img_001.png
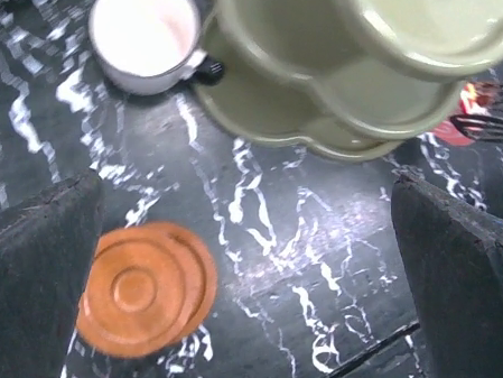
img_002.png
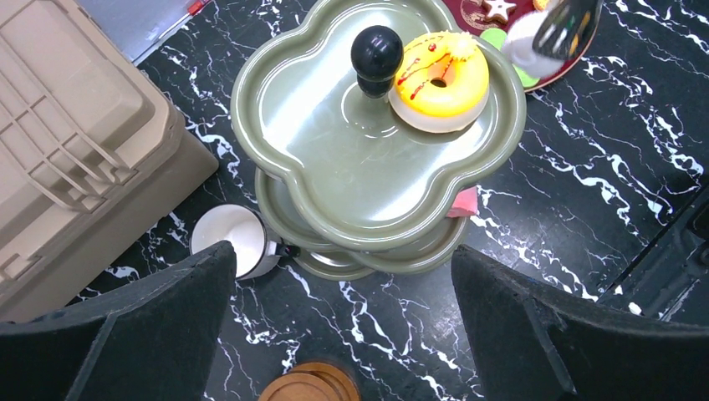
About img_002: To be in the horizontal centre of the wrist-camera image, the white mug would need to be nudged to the right.
